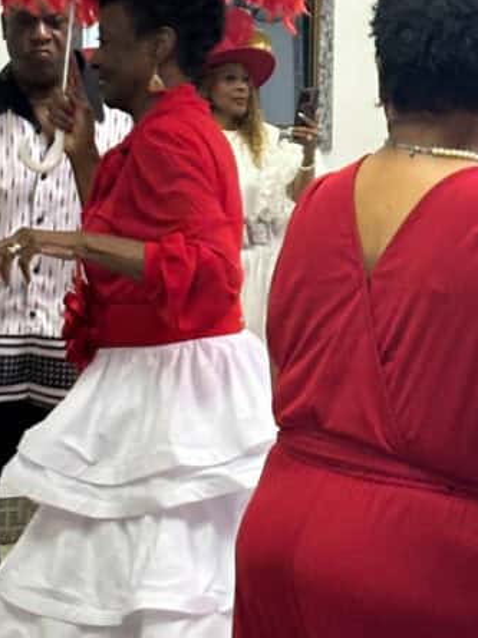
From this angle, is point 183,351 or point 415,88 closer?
point 415,88

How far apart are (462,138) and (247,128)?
15.4ft

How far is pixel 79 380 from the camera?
3.96 m

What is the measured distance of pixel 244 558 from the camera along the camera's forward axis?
9.32 ft

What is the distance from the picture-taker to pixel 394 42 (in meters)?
2.77

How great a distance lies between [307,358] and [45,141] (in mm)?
1826

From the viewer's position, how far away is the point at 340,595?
8.84ft

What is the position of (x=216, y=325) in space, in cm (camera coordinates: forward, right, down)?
(390, -4, 1)

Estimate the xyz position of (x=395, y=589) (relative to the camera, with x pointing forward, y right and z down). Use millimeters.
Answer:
(2667, 172, 298)

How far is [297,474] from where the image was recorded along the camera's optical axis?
9.18 ft

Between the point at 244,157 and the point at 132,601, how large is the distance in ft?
12.3

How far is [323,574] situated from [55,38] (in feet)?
6.42

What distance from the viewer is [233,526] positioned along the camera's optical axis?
3.93 meters

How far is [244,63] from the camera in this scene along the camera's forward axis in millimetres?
7210

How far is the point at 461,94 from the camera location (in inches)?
108

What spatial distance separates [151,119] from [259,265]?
3727 millimetres

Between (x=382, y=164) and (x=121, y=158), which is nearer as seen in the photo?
(x=382, y=164)

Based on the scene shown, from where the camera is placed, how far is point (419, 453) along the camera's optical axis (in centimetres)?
267

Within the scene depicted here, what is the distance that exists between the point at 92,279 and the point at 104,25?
1.34 ft

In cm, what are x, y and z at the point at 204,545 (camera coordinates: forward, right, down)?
(389, -6, 36)

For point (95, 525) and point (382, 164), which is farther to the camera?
point (95, 525)
